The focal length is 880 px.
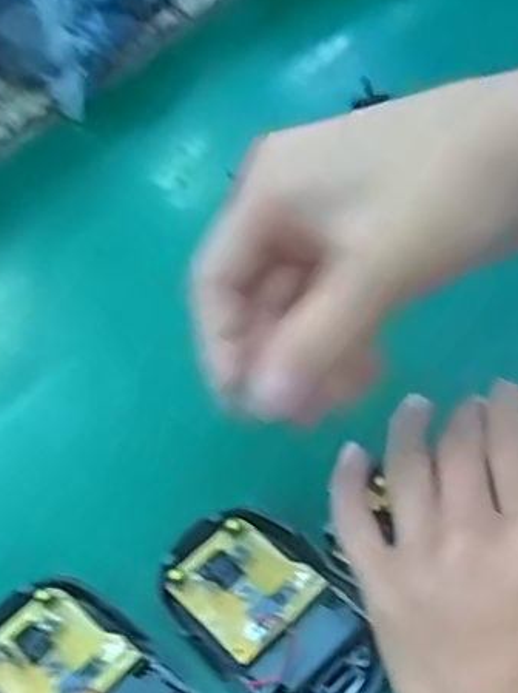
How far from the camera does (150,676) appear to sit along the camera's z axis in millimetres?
317

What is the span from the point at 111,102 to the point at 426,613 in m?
0.366

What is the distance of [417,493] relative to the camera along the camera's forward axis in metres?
0.308

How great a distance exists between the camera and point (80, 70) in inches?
19.32

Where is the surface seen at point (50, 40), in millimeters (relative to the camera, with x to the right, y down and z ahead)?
(-104, -151, 482)

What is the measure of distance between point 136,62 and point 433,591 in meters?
0.363

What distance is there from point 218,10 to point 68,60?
0.348 feet

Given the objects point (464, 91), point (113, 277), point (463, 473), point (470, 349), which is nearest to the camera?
point (464, 91)

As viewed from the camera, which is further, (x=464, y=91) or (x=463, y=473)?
(x=463, y=473)

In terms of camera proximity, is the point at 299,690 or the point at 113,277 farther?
the point at 113,277

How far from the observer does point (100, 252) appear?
2.075 ft

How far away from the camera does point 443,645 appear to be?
0.272 meters

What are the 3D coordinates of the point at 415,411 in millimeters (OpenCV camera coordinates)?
(62, 26, 347)

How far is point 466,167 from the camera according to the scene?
24.7 cm

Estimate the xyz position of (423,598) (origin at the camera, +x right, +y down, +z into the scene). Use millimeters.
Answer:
(53, 82, 276)

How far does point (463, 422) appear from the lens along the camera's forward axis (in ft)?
1.065

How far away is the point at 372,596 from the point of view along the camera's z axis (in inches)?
11.56

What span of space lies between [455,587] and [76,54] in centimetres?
34.6

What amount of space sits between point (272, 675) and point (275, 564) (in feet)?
0.149

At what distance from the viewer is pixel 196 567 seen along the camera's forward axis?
0.345m

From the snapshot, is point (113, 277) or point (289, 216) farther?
point (113, 277)

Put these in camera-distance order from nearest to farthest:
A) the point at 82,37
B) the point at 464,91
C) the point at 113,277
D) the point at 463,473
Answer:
the point at 464,91
the point at 463,473
the point at 82,37
the point at 113,277

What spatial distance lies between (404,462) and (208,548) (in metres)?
0.087
